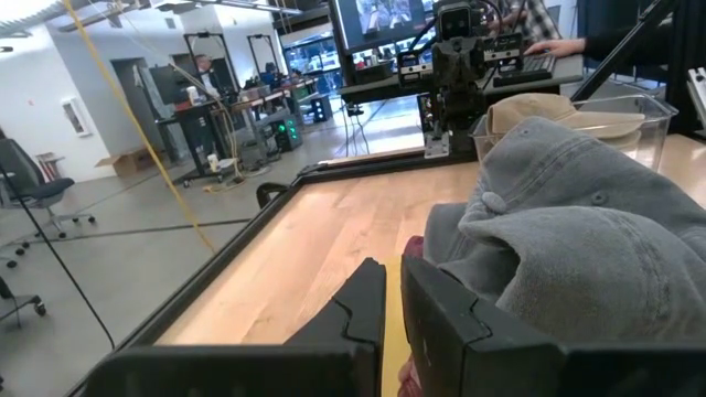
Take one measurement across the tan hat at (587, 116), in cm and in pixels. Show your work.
True span ≈ 19.4 cm
Opposite edges: (488, 112), (643, 119)
Apparent span = √((643 − 488)² + (119 − 112)²) = 155 px
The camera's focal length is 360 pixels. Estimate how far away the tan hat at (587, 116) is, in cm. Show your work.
Distance = focal length × true span / apparent span = 360 × 19.4 / 155 = 45.1 cm
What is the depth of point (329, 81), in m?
5.126
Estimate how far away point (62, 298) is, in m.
2.379
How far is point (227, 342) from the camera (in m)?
0.377
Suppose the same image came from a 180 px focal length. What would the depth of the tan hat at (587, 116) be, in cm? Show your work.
Distance = focal length × true span / apparent span = 180 × 19.4 / 155 = 22.5 cm
